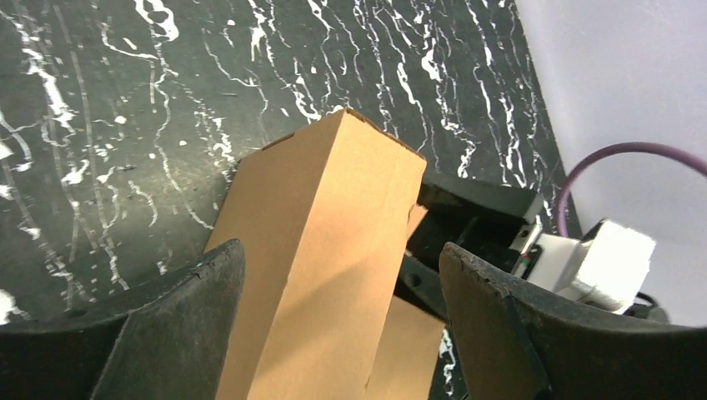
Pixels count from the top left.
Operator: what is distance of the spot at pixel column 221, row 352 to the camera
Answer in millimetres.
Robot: Roughly 120 millimetres.
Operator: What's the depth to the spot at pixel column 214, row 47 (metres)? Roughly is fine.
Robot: Roughly 0.33 metres.
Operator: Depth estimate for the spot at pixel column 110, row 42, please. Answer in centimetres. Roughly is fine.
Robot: Roughly 29 centimetres.
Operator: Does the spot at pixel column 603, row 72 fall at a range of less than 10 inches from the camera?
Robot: No.
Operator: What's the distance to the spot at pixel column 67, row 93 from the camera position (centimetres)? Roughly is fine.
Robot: Roughly 27 centimetres.
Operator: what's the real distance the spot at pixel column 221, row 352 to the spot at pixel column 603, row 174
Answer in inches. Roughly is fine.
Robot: Roughly 27 inches.
